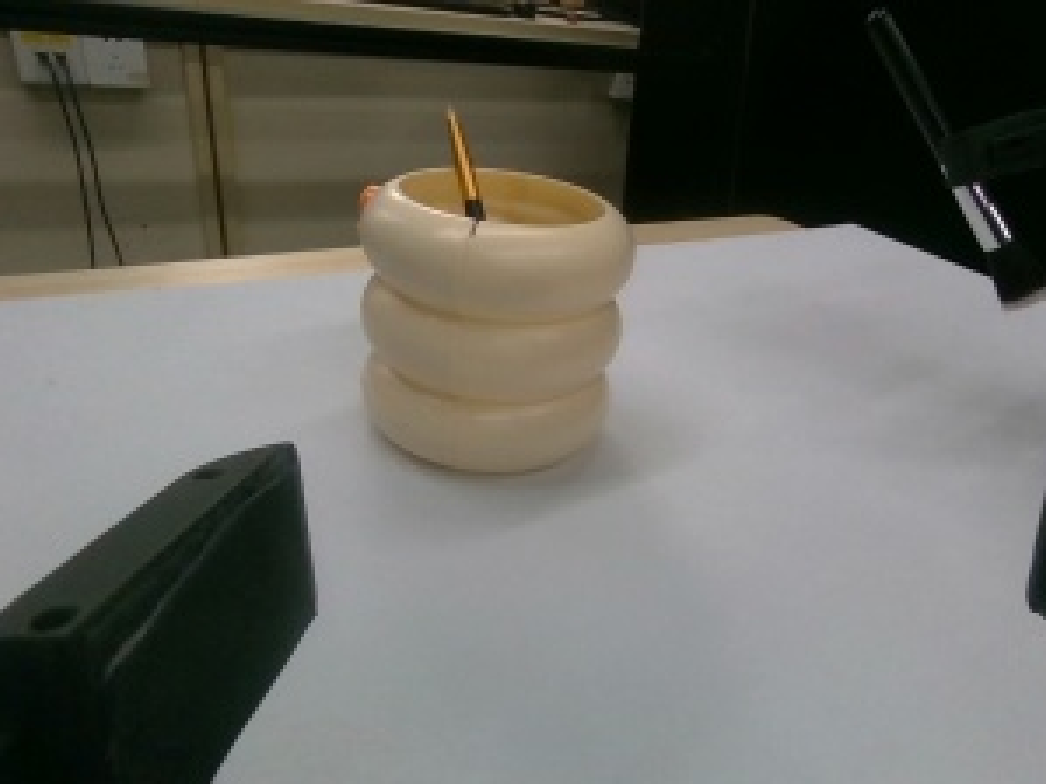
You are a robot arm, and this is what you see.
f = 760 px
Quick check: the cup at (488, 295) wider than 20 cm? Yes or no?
No.
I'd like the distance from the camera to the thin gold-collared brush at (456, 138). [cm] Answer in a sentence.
In this image, the depth of the thin gold-collared brush at (456, 138) is roughly 30.6 cm.
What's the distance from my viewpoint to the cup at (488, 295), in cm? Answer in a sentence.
In camera coordinates, the cup at (488, 295) has a depth of 25.5 cm.
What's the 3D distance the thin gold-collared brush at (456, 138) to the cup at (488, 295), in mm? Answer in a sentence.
The thin gold-collared brush at (456, 138) and the cup at (488, 295) are 91 mm apart.
